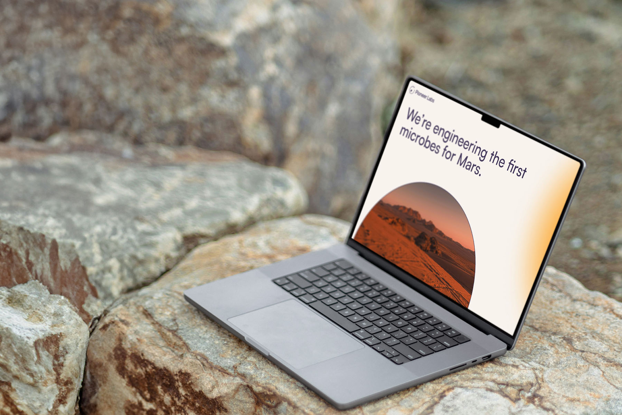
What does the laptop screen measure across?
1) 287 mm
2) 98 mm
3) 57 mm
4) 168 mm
1) 287 mm

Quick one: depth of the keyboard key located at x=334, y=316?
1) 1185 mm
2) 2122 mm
1) 1185 mm

